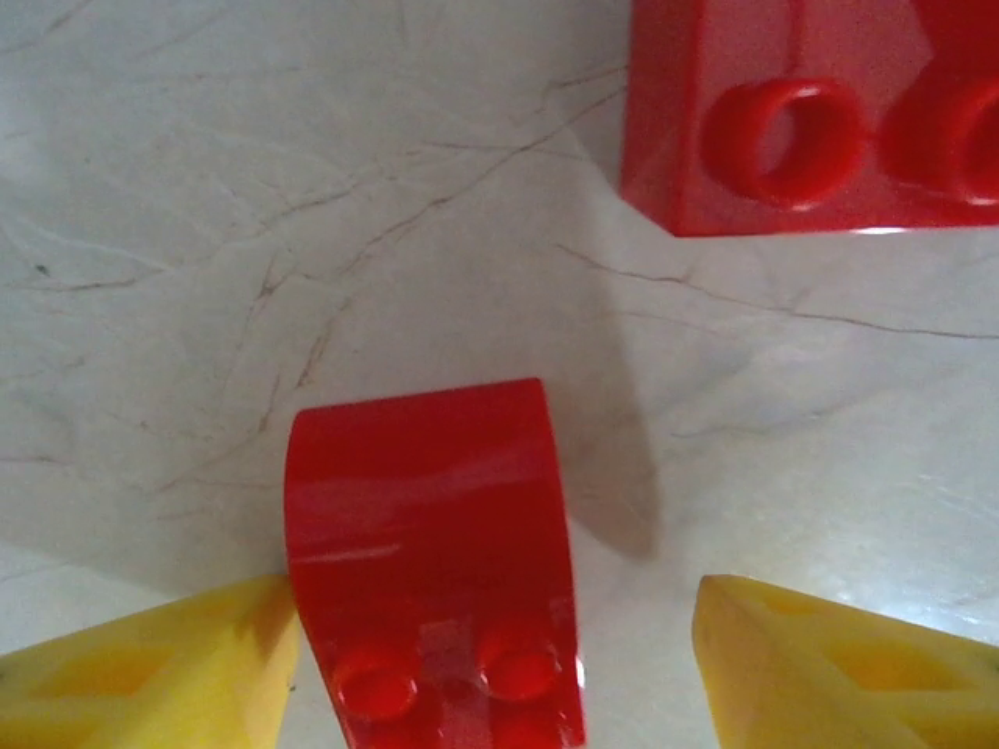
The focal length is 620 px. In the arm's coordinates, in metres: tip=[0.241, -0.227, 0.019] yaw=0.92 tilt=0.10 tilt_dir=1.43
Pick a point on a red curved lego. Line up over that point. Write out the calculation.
Red curved lego: at (430, 546)
Going straight down, the gripper lands at: (495, 608)
Gap right in the image ≈ -0.009 m
Gap up in the image ≈ 0.026 m
Image right, in the arm's axes = (cos(yaw), sin(yaw)) = (cos(0.92), sin(0.92)) = (0.606, 0.796)
Image up, in the arm's axes = (-sin(yaw), cos(yaw)) = (-0.796, 0.606)
Move = gap right × image right + gap up × image up = -0.009 × (0.606, 0.796) + 0.026 × (-0.796, 0.606) = (-0.026, 0.009) m
Target = tip + move = (0.241, -0.227) + (-0.026, 0.009) = (0.215, -0.218) m
Length of the move = √((-0.026)² + 0.009²) = 0.028 m
Lined up before moving (within 0.02 m)? 0.028 ≥ 0.02, so no
